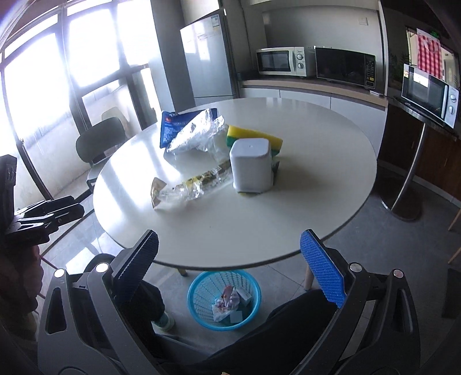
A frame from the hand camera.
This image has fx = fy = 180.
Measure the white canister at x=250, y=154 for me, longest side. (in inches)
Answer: ~3.1in
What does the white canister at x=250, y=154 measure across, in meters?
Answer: ~0.053m
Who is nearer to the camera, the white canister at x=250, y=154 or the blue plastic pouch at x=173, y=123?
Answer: the white canister
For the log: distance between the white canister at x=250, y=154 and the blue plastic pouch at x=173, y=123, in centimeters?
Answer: ~27.7cm
